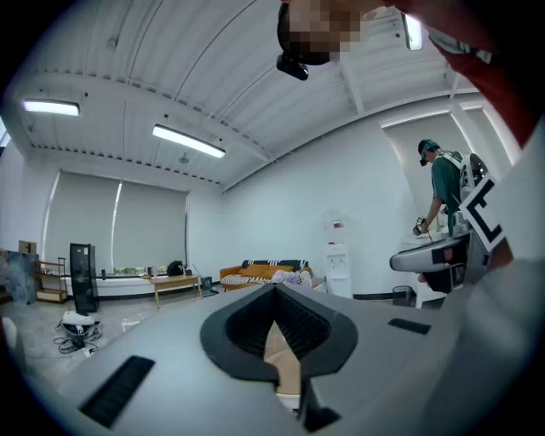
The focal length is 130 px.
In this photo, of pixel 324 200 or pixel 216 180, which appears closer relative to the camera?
pixel 324 200

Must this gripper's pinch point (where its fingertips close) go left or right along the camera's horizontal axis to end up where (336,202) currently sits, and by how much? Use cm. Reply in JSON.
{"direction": "right", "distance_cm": 91.5}

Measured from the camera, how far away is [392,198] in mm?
1310

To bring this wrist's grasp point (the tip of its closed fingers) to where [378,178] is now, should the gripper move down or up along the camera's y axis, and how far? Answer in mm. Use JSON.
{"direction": "up", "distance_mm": 618}

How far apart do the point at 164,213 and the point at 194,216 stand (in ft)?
2.410

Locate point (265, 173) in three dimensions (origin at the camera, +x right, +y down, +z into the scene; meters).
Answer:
(-0.173, -0.969, 2.559)

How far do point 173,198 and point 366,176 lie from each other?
156.49 inches

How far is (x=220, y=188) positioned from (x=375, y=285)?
417.1cm

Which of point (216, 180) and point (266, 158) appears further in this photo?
point (216, 180)

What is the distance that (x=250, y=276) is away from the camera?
76.33 inches

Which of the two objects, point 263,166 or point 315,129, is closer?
point 315,129

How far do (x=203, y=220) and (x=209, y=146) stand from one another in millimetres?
1981

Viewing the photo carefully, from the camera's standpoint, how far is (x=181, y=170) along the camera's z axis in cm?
281.9

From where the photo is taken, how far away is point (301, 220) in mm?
2103

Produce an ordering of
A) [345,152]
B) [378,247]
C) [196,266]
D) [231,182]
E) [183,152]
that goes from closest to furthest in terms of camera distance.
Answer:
[378,247], [345,152], [183,152], [196,266], [231,182]

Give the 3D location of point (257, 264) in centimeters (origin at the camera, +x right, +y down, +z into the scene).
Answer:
(-28.8, 79.4, 223.9)

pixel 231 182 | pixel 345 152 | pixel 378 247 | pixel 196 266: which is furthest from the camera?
pixel 231 182

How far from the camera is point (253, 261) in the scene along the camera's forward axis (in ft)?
7.804

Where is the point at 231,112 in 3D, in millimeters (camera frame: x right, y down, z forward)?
(-663, -1682, 1619)

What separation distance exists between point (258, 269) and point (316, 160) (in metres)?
2.015

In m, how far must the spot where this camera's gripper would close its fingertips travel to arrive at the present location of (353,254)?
1.931

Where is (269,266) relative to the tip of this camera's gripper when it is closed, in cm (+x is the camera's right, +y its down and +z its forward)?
(-7.3, 66.4, 184.0)

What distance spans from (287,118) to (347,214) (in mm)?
1897

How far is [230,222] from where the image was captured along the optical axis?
3267 mm

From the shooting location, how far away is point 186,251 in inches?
109.36

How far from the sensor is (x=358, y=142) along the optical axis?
1529 mm

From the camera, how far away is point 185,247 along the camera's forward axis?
2.795 m
